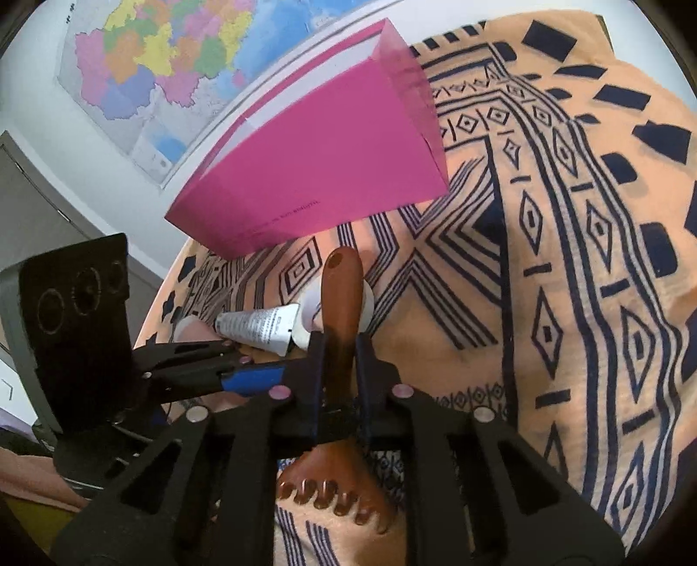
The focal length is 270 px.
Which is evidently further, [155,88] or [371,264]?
[155,88]

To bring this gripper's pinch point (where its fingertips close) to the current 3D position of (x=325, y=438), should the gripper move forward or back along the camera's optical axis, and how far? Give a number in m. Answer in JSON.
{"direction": "back", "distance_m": 0.034}

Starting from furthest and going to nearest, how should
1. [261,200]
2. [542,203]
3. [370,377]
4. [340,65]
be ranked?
1. [340,65]
2. [261,200]
3. [542,203]
4. [370,377]

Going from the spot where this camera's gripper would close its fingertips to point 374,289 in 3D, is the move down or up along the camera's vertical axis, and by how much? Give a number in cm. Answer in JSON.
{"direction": "up", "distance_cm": 2.7}

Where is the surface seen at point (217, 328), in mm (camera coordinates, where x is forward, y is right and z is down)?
(218, -107, 48)

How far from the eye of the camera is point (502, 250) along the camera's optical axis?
0.12 meters

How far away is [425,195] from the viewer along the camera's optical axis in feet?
0.58

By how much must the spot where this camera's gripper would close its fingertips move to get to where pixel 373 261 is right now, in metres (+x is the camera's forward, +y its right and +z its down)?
(0.049, 0.023, -0.045)

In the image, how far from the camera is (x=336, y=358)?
120 millimetres

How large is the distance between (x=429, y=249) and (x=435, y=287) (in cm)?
2.7

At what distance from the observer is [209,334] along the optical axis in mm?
219

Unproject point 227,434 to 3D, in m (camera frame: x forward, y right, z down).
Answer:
(0.062, -0.032, 0.047)

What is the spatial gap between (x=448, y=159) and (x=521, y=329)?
149 mm

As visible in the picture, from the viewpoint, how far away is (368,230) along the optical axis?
0.20 m

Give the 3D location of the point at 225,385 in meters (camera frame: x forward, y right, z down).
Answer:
(0.123, -0.059, 0.058)

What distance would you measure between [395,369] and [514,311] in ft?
0.20

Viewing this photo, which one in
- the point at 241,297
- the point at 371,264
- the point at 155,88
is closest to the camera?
the point at 371,264

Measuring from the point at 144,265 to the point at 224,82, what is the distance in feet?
4.11

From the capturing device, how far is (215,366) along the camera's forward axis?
0.13 meters

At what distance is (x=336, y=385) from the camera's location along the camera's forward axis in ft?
0.38

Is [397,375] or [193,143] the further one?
[193,143]

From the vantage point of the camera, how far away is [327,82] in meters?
0.12

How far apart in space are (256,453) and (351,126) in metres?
0.16

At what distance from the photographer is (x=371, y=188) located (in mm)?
182

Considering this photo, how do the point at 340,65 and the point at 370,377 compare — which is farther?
the point at 340,65

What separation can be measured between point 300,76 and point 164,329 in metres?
0.44

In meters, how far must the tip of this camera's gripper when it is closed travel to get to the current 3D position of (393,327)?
0.03
